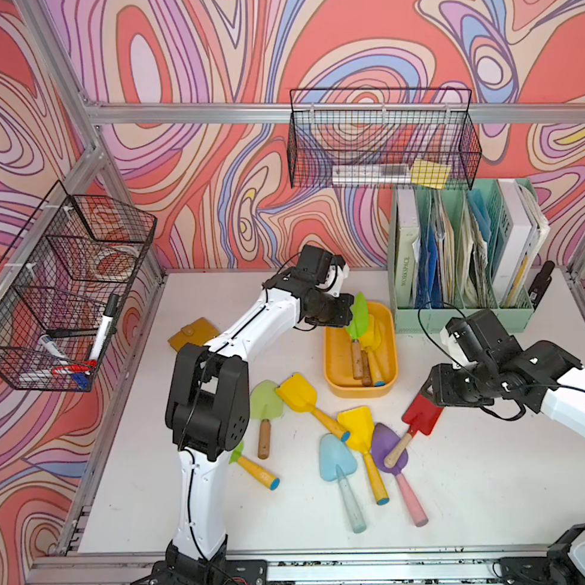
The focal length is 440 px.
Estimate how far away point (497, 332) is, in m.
0.61
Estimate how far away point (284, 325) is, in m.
0.68
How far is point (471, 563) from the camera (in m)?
0.78
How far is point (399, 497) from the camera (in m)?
0.84
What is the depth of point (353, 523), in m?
0.79
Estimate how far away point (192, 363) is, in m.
0.55
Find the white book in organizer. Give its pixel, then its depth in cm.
(523, 246), 98.6 cm
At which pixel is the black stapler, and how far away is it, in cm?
(542, 280), 117.1 cm
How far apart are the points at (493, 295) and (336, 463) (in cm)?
54.2
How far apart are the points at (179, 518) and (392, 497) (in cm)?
39.6
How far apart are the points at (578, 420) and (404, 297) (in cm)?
62.1
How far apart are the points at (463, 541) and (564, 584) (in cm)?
18.8
